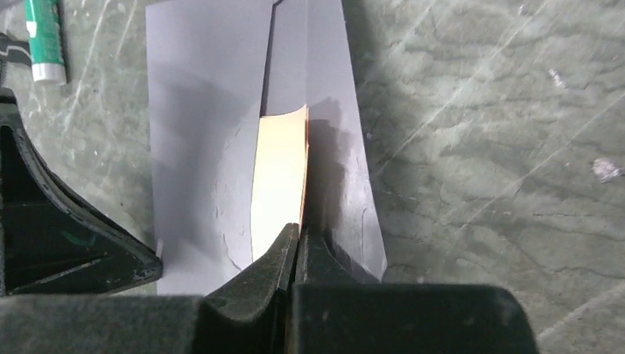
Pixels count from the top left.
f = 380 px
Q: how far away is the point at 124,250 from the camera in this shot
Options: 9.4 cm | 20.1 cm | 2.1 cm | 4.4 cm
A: 20.1 cm
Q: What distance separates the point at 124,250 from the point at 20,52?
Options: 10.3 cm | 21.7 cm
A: 21.7 cm
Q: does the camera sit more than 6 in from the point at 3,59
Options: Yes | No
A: Yes
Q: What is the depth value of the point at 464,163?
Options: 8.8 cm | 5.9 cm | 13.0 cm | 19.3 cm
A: 13.0 cm
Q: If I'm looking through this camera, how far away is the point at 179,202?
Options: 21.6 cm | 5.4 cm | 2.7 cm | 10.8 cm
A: 21.6 cm
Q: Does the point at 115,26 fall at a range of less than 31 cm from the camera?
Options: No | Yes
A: Yes
